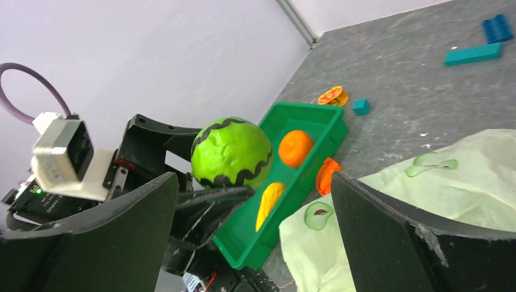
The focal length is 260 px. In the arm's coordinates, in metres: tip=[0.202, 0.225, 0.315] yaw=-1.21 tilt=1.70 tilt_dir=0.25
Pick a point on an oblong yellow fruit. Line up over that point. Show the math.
Oblong yellow fruit: at (269, 200)
Going straight down, the gripper lands: below the image
Offset right in the image ≈ -0.186 m
Offset up in the image ≈ 0.228 m
Image right, in the arm's axes = (cos(yaw), sin(yaw)) = (cos(-1.21), sin(-1.21)) = (0.353, -0.936)
Image up, in the arm's axes = (-sin(yaw), cos(yaw)) = (0.936, 0.353)
Move = offset right * image right + offset up * image up = -0.186 * (0.353, -0.936) + 0.228 * (0.936, 0.353) = (0.148, 0.255) m
Goal = tip + move = (0.202, 0.225) + (0.148, 0.255) = (0.350, 0.480) m
Length of the move = sqrt(0.148^2 + 0.255^2) = 0.295 m
Lined up before moving (within 0.02 m)? 0.295 >= 0.02, so no
